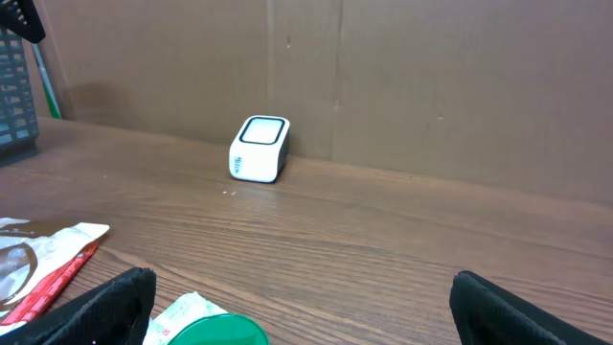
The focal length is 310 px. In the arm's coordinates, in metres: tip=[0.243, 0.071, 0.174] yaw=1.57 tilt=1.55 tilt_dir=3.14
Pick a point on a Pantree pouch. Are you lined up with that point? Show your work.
Pantree pouch: at (48, 249)
Spot straight below the gripper: below the image
Gap right in the image ≈ -0.288 m
Gap up in the image ≈ 0.207 m
Image right, in the arm's axes = (cos(yaw), sin(yaw)) = (cos(1.57), sin(1.57)) = (0.001, 1.000)
Image up, in the arm's axes = (-sin(yaw), cos(yaw)) = (-1.000, 0.001)
Move = gap right × image right + gap up × image up = -0.288 × (0.001, 1.000) + 0.207 × (-1.000, 0.001) = (-0.207, -0.288) m
New position = tip + move = (0.243, 0.071) + (-0.207, -0.288) = (0.036, -0.217) m
Distance to move = √((-0.207)² + (-0.288)²) = 0.355 m
Lined up (within 0.02 m)? 0.355 ≥ 0.02, so no
